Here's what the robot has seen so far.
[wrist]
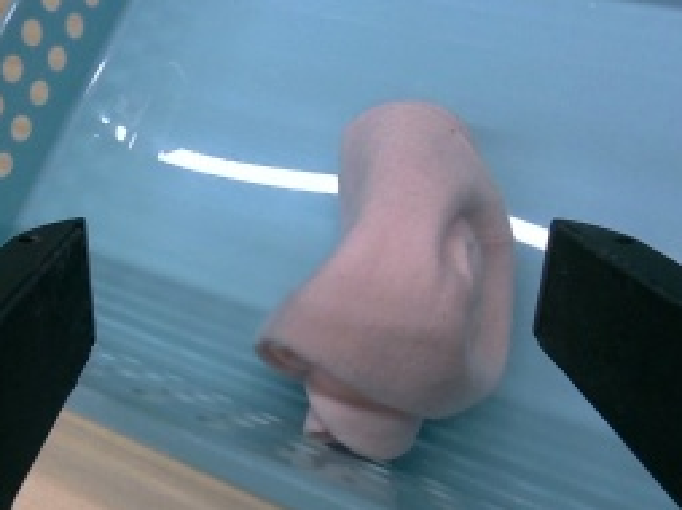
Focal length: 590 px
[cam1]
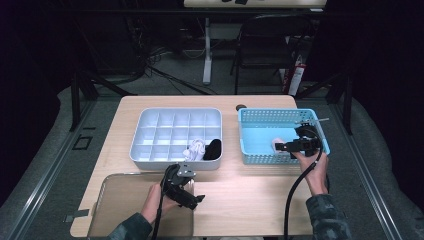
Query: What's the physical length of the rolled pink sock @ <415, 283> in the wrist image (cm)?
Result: 8.7
